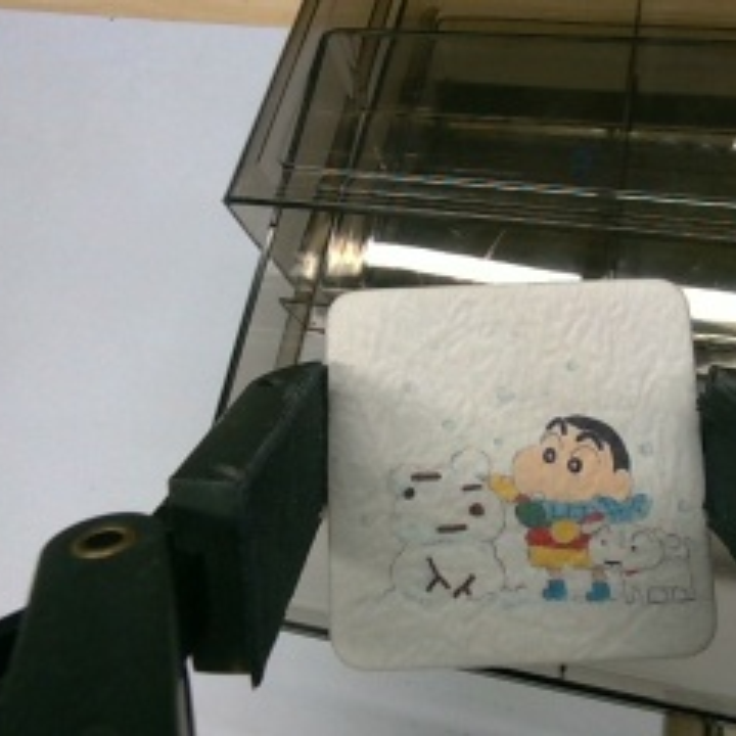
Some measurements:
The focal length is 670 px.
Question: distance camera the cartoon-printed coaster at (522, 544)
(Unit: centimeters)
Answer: About 9.6 cm

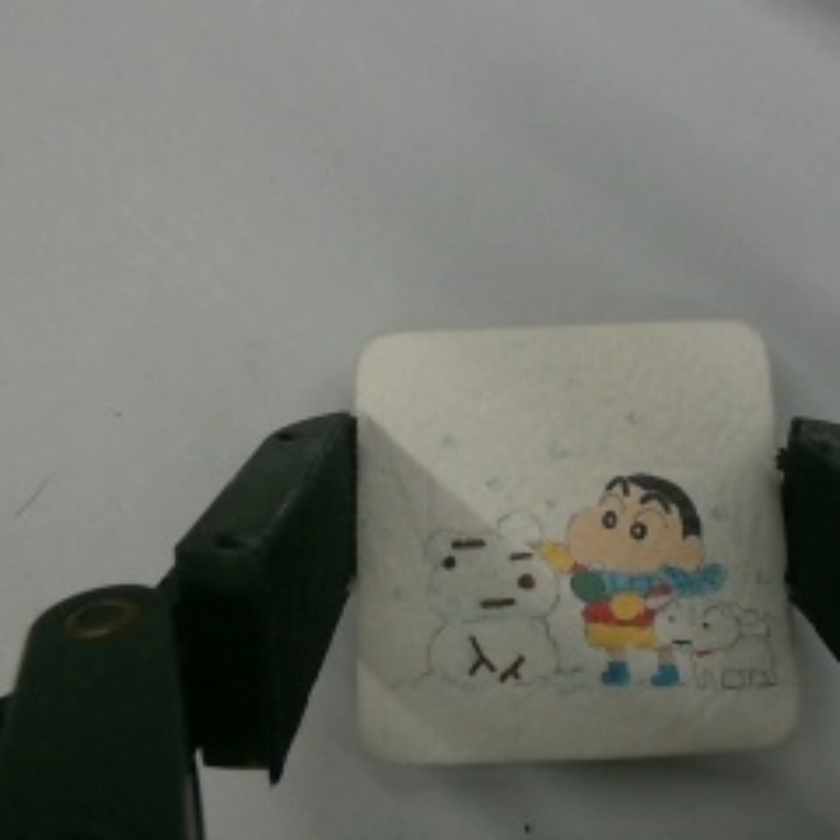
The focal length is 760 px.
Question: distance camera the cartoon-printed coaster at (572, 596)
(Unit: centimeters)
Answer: About 9.1 cm

